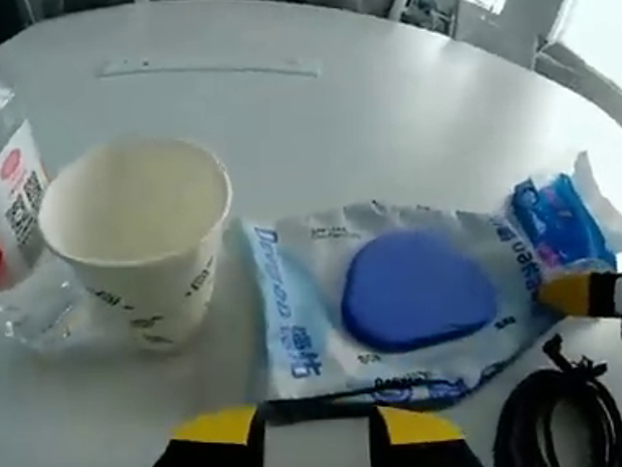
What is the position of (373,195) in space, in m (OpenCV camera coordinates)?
(0.049, -0.031, 0.272)

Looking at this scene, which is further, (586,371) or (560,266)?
(560,266)

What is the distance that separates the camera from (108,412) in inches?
5.47

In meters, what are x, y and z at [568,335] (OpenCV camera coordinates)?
(0.196, 0.077, 0.201)

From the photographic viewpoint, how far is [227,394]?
158mm

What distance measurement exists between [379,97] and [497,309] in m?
0.305

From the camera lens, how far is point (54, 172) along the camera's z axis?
0.250 m

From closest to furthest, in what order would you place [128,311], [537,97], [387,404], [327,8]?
[128,311]
[387,404]
[537,97]
[327,8]

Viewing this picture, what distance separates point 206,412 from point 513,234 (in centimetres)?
24.4

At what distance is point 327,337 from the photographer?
0.569 feet

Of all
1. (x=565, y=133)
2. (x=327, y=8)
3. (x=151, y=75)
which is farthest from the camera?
(x=327, y=8)

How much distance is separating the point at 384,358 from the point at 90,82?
487mm

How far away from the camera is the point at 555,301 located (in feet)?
0.602

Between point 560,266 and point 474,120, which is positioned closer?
point 560,266

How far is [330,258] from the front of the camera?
20.6cm

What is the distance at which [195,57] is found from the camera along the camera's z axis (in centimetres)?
43.5

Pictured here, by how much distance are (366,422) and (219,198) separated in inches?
5.06

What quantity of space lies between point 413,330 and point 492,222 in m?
0.123

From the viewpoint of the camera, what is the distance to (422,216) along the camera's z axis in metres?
0.239

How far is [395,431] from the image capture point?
0.283 feet

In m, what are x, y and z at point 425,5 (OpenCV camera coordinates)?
(0.876, -1.839, 2.219)

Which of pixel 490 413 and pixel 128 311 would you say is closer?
pixel 128 311

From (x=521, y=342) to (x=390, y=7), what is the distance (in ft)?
3.831
